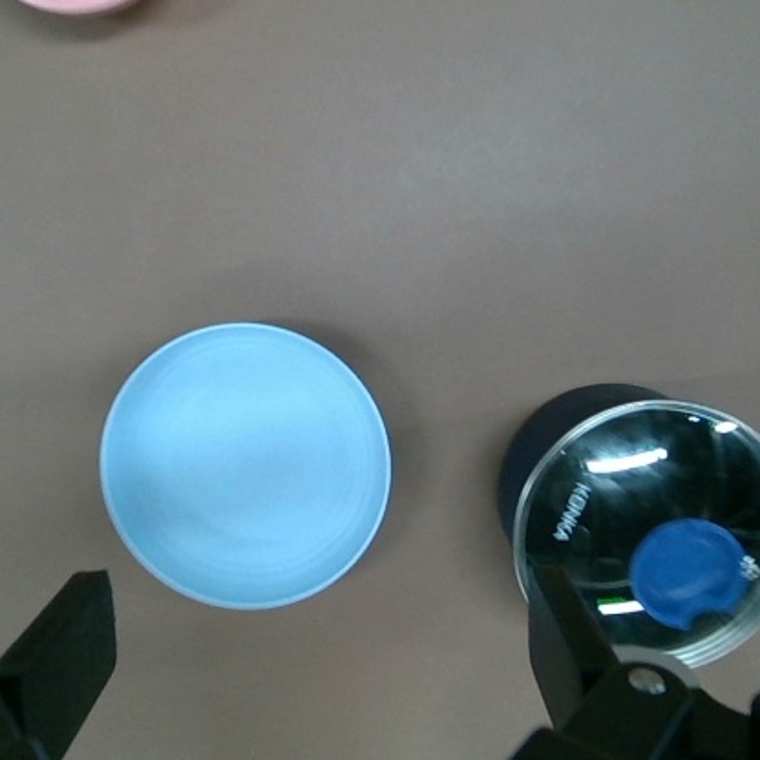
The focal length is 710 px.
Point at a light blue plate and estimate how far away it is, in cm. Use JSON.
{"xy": [247, 459], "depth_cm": 49.8}
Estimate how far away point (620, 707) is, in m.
0.10
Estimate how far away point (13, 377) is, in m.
0.49
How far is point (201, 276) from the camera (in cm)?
48.5
